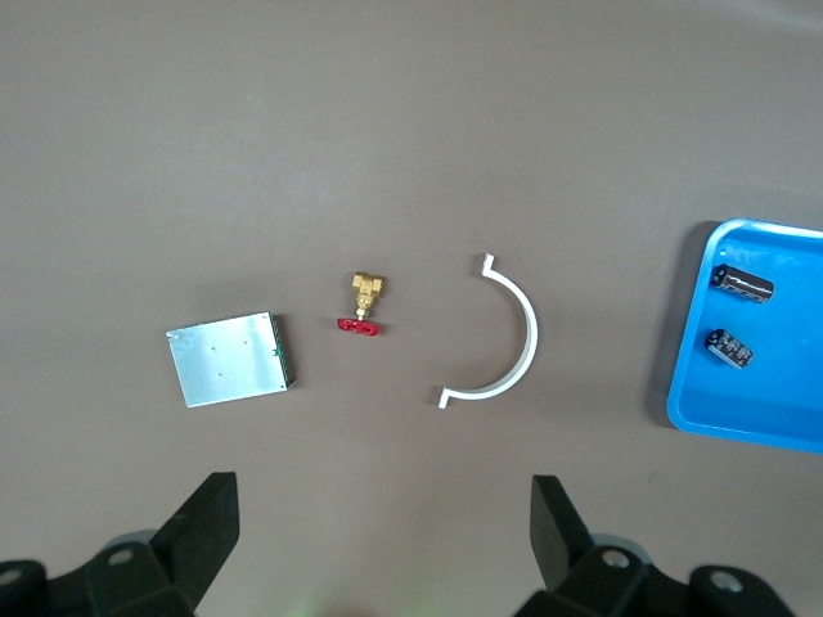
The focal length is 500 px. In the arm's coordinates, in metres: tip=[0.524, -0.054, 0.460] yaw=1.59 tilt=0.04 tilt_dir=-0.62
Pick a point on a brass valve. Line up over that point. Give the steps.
Brass valve: at (361, 304)
Spot straight below the gripper: (415, 320)
Gap right in the image ≈ -0.064 m
Gap up in the image ≈ 0.024 m
Image right, in the arm's axes = (cos(yaw), sin(yaw)) = (cos(1.59), sin(1.59)) = (-0.019, 1.000)
Image up, in the arm's axes = (-sin(yaw), cos(yaw)) = (-1.000, -0.019)
Move = gap right × image right + gap up × image up = -0.064 × (-0.019, 1.000) + 0.024 × (-1.000, -0.019) = (-0.023, -0.064) m
Target = tip + move = (0.524, -0.054) + (-0.023, -0.064) = (0.501, -0.118) m
Distance to move = √((-0.023)² + (-0.064)²) = 0.068 m
Lined up before moving (within 0.02 m)? 0.068 ≥ 0.02, so no
